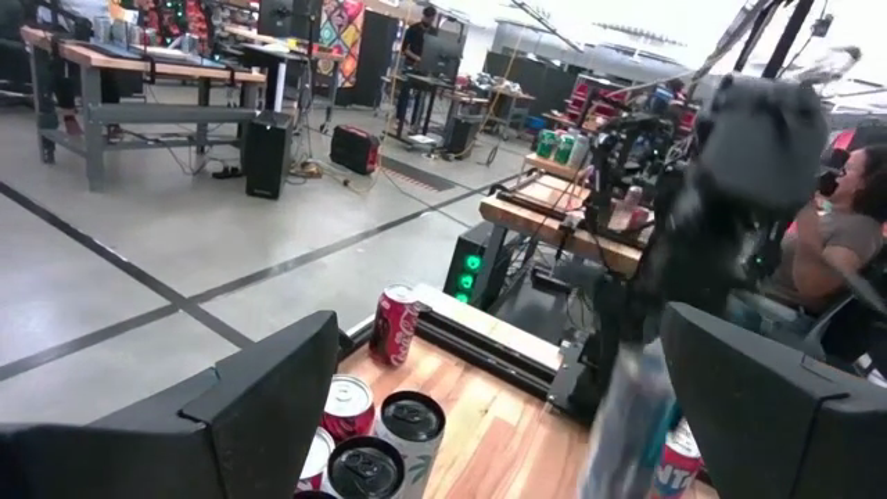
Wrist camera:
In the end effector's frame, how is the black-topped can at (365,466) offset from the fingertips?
The gripper should go 6.7 cm left, 19.1 cm down and 14.5 cm forward.

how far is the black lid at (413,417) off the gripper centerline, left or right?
Close to 3.7 cm left.

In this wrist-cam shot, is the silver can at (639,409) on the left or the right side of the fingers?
My answer: right.

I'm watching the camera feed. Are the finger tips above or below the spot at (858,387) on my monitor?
The finger tips appear above the spot at (858,387) in the shot.

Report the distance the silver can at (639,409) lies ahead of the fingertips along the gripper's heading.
Around 15.3 cm to go.

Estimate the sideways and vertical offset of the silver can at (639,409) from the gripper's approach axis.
To center the silver can at (639,409) on the tool axis, the gripper moves 12.1 cm right and 14.8 cm down.

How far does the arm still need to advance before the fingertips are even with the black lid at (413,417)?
Roughly 20.0 cm.

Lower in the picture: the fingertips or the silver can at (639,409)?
The silver can at (639,409) is lower in the picture.

